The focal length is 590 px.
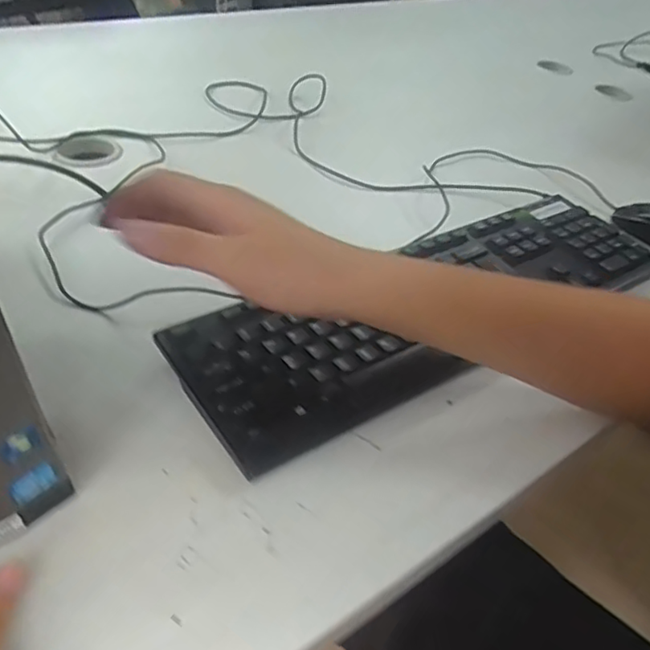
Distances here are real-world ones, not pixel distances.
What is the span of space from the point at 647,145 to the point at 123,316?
0.732 m

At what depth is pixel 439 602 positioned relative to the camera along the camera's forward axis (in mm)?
482

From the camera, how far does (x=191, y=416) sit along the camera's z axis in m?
0.391

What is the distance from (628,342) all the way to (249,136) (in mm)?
526

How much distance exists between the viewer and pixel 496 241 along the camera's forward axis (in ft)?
1.767

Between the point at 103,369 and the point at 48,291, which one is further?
the point at 48,291

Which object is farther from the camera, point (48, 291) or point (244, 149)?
point (244, 149)

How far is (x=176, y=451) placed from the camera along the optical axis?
1.222 feet

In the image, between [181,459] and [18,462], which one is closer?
[18,462]

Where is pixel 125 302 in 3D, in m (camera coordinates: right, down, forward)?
(-0.152, -0.016, 0.476)

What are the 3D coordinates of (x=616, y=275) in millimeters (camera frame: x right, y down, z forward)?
(268, -46, 526)

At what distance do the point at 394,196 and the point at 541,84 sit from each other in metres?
0.634

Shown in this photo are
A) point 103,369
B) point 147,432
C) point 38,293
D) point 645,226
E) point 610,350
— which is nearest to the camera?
point 610,350

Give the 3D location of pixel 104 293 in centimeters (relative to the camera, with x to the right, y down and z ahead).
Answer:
(-16.9, -2.3, 48.1)

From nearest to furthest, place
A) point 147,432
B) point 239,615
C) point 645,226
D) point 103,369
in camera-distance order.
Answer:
point 239,615
point 147,432
point 103,369
point 645,226

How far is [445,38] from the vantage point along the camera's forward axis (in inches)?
52.45

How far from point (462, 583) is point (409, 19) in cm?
122.6

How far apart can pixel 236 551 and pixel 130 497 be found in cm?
7.2

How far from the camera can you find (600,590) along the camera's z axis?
1.055m

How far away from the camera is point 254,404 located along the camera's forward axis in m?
0.372

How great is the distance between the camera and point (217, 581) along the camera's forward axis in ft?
1.020

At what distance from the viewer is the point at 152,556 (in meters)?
0.319

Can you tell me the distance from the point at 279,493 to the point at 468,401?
0.154 metres
